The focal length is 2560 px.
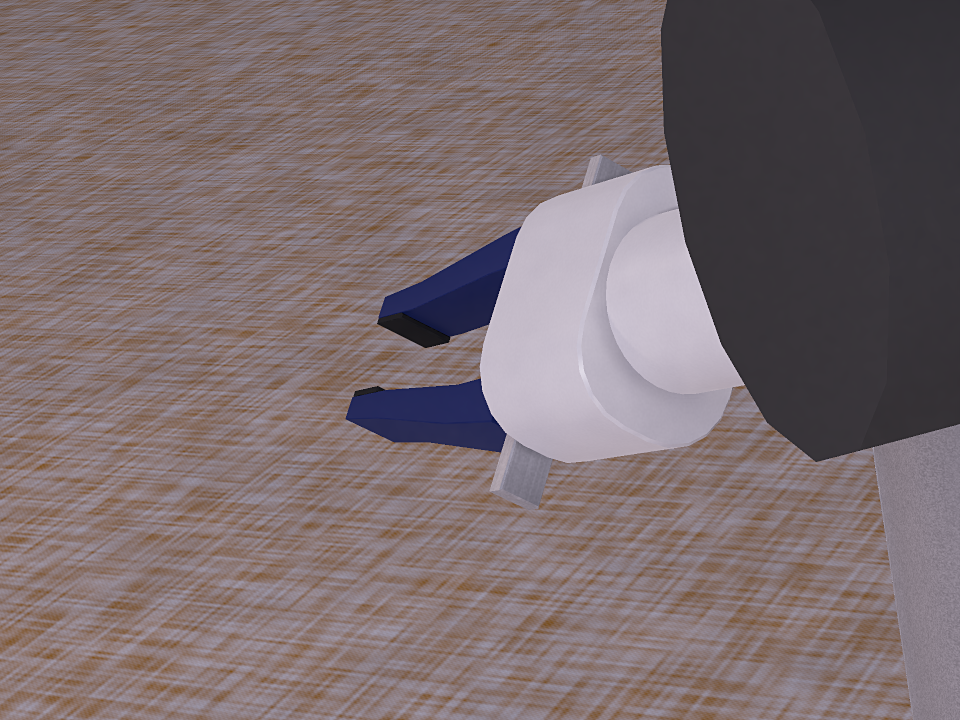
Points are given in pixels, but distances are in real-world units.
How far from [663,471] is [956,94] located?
116.6 centimetres

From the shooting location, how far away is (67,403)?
1.723m

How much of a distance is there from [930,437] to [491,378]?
357mm

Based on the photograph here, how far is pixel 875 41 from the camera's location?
31.2cm

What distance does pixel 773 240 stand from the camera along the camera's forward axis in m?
0.345

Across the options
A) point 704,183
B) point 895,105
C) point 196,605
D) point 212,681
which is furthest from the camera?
point 196,605

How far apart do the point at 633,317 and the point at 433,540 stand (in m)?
0.782

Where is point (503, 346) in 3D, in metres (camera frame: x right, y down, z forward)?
(0.006, -0.004, 0.694)

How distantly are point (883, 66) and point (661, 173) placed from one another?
1.221ft

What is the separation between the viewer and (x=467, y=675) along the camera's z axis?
1.268m

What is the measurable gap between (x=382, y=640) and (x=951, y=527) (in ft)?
3.232

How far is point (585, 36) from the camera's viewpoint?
8.222 ft

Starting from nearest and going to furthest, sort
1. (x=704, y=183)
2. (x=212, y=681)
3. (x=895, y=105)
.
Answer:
(x=895, y=105), (x=704, y=183), (x=212, y=681)

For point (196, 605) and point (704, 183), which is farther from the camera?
point (196, 605)

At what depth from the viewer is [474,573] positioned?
1378mm

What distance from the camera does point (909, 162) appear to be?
309mm

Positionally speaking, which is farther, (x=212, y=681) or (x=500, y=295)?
(x=212, y=681)

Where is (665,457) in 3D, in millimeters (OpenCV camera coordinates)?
(108, 57, 1491)

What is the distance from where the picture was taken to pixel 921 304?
1.032ft

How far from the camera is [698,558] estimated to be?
1.357 metres

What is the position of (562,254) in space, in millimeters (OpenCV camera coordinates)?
(22, -28, 687)

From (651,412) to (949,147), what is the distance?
0.364m

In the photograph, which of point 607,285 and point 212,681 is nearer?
point 607,285
